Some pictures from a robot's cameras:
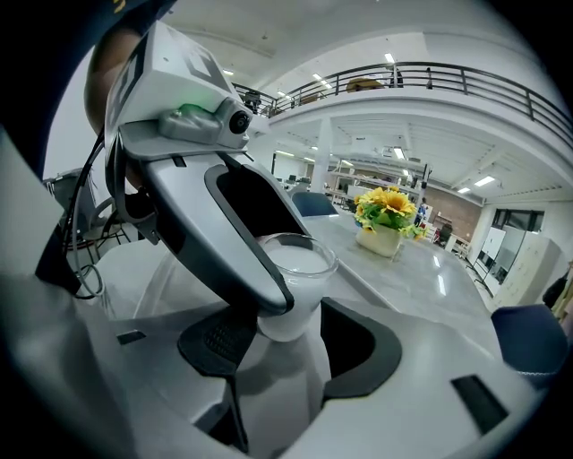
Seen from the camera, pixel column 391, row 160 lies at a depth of 1.79 m.
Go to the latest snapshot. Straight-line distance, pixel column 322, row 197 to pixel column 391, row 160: 2.08 m.
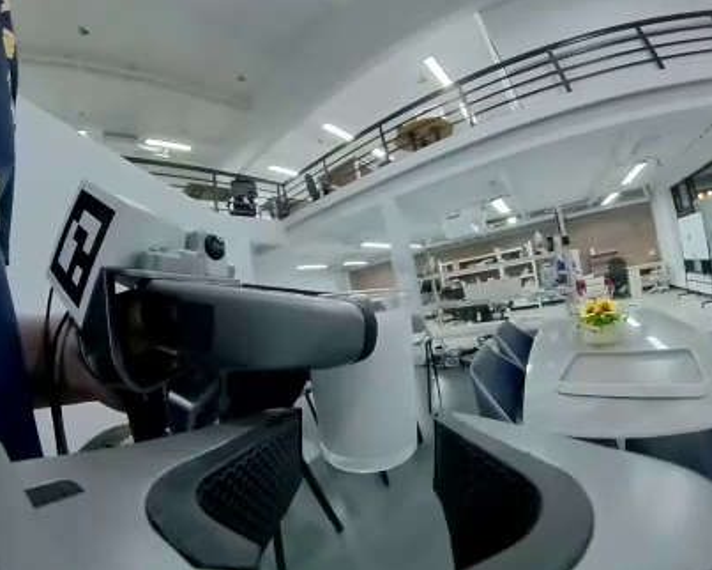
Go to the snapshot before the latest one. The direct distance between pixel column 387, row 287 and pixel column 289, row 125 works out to 4.31 m.
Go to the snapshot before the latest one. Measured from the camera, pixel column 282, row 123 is 3.43 m away.
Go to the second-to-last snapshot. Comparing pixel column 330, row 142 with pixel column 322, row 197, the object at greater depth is pixel column 330, row 142.
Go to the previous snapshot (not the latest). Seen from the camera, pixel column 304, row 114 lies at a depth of 2.77 m.
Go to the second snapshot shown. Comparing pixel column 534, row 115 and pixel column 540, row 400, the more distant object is pixel column 534, row 115.
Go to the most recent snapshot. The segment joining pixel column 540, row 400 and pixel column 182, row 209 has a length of 3.04 m.
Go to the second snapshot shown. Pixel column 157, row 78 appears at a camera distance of 3.64 m.
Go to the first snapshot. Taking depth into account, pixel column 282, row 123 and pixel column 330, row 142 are 1.87 m apart.
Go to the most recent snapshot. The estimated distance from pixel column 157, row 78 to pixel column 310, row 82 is 3.01 m.
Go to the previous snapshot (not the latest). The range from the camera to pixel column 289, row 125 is 3.26 m.
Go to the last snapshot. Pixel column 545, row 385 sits 0.66 m from the camera.
